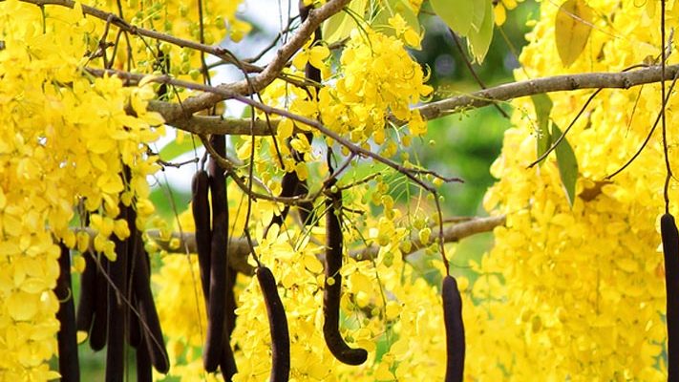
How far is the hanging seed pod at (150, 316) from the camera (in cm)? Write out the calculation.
Edge pixels: (135, 245), (158, 372)
Actual size ≈ 16.4 cm
Size in pixels = √((158 - 135)² + (372 - 245)²) = 129 px
Focal length ≈ 4430 px
Distance = focal length · actual size / size in pixels = 4430 · 16.4 / 129 = 563.2 cm
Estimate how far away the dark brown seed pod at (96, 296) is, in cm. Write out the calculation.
Edge pixels: (95, 254), (93, 349)
Actual size ≈ 12.2 cm
Size in pixels = √((95 - 93)² + (349 - 254)²) = 95 px
Distance = focal length · actual size / size in pixels = 4430 · 12.2 / 95 = 568.9 cm
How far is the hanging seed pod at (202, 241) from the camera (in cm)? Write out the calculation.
Edge pixels: (203, 170), (203, 295)
Actual size ≈ 15.7 cm
Size in pixels = 295 - 170 = 125 px
Distance = focal length · actual size / size in pixels = 4430 · 15.7 / 125 = 556.4 cm
